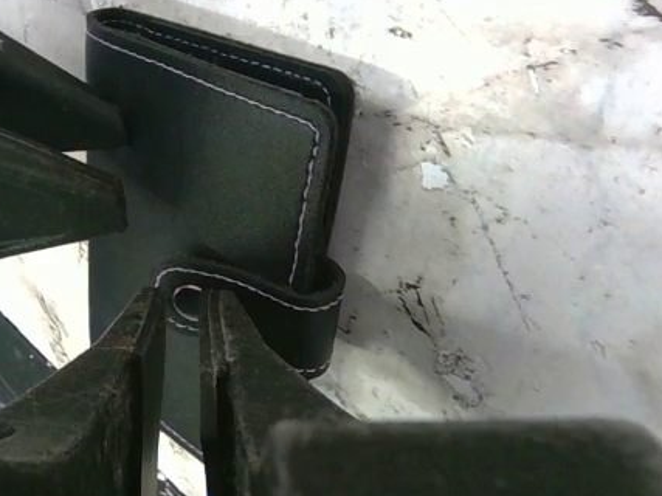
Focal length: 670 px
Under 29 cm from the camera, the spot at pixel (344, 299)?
Yes
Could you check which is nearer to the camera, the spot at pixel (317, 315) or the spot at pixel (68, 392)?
spot at pixel (68, 392)
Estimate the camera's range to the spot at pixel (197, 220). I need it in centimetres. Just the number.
15
